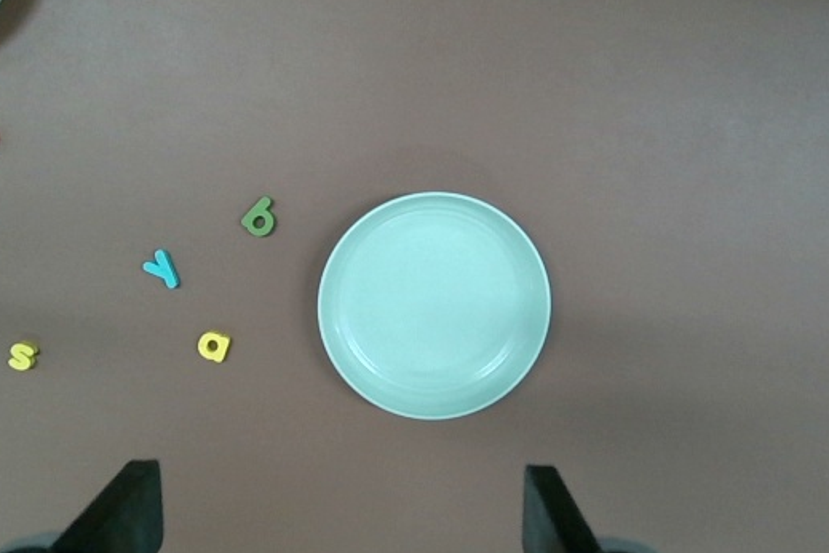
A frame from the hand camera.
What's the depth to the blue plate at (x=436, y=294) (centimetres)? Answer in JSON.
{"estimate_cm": 54.7}
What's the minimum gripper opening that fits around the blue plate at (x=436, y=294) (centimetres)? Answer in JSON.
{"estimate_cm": 19.8}
